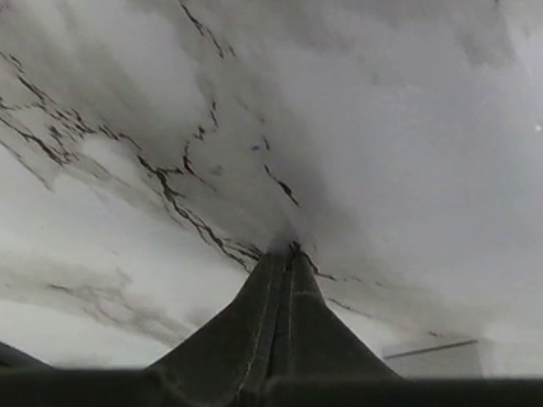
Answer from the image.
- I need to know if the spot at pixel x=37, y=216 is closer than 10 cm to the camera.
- no
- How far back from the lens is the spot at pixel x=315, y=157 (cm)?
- Close to 12.4 cm.
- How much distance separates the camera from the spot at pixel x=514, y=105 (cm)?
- Around 11.0 cm.
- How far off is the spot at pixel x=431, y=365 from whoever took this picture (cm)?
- About 18.0 cm.
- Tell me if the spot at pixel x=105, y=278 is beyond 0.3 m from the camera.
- no
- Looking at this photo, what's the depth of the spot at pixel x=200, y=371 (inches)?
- Around 3.1 in.
